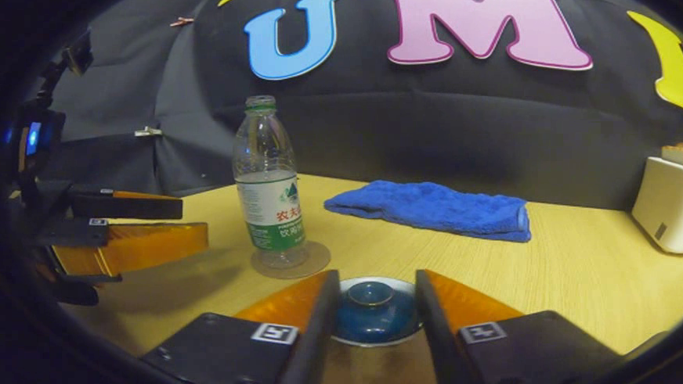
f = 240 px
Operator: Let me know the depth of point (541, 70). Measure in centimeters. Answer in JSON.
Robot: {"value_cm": 23.4}
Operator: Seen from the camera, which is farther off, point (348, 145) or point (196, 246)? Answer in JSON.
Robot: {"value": "point (348, 145)"}
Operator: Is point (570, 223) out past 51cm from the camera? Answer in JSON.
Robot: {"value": false}
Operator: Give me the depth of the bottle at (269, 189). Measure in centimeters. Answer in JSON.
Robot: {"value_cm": 21.5}
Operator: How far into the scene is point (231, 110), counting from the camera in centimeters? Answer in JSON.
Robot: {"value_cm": 66.0}
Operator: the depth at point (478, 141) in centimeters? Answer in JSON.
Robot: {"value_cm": 38.5}
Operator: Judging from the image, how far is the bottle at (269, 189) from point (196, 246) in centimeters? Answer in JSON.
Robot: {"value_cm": 9.7}
